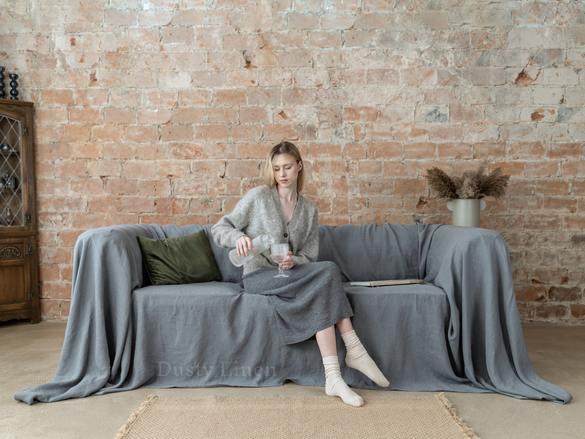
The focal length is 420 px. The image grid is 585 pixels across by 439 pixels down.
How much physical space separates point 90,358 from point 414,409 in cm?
157

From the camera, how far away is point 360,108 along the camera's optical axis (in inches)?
132

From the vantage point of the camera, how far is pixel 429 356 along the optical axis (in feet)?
7.08

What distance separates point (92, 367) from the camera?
6.88 feet

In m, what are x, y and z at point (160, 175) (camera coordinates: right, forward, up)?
(-1.08, 3.43, 0.36)

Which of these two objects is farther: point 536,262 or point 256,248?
point 536,262

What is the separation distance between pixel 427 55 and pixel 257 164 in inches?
63.3

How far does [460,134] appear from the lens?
336 cm

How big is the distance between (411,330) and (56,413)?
1699mm

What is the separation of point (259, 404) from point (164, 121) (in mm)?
2401

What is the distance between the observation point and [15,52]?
11.3ft

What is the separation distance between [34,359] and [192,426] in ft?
4.75

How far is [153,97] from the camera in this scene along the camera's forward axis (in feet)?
11.2

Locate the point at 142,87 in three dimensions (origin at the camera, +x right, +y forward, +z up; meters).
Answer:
(-1.21, 3.40, 1.07)

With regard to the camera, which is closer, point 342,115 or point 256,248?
point 256,248

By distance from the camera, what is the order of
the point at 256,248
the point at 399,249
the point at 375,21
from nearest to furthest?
the point at 256,248, the point at 399,249, the point at 375,21

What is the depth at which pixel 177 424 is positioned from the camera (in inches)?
66.6

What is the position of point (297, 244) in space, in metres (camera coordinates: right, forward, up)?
(0.03, 2.43, -0.14)

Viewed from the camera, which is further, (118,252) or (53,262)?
(53,262)

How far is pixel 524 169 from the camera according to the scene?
3.37 m

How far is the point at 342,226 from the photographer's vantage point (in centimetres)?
292

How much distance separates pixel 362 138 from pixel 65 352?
2.50m

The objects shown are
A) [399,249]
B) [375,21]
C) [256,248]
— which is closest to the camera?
[256,248]
